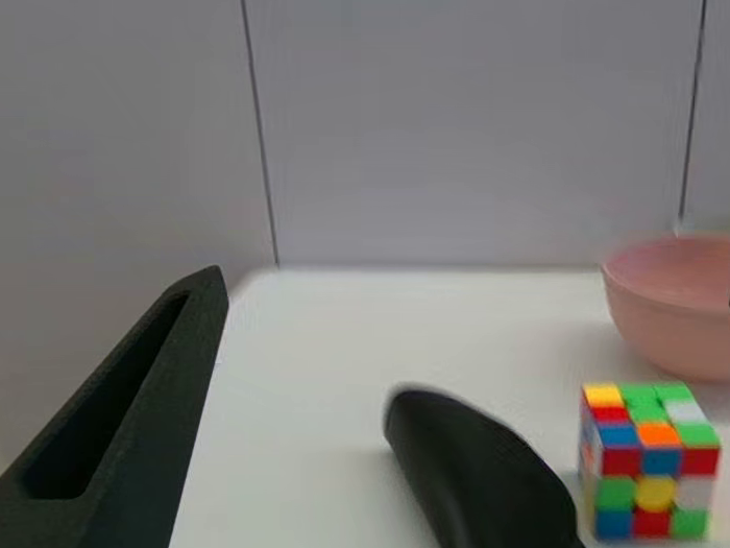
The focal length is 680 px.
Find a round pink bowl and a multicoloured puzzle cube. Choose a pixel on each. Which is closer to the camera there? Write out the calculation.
Round pink bowl: at (671, 275), depth ≈ 52.1 cm
Multicoloured puzzle cube: at (648, 433), depth ≈ 31.1 cm
Depths: 31.1 < 52.1
Answer: multicoloured puzzle cube
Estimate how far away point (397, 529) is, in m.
0.340
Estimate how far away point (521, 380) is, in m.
0.472
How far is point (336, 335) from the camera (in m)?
0.552
